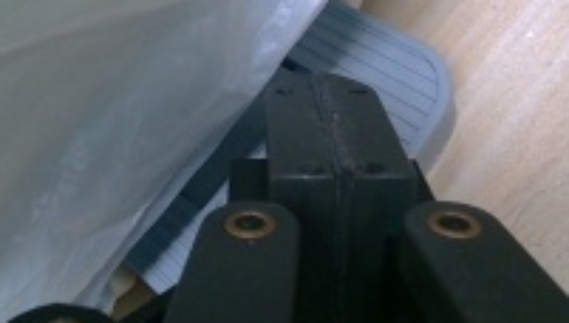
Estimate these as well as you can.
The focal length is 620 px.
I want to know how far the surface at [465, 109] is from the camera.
0.122 m
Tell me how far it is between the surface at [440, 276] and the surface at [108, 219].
0.060 m
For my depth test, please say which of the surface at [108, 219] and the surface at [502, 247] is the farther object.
the surface at [108, 219]
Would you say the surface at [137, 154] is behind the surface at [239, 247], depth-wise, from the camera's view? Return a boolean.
true
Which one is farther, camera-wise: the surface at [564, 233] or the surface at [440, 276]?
the surface at [564, 233]
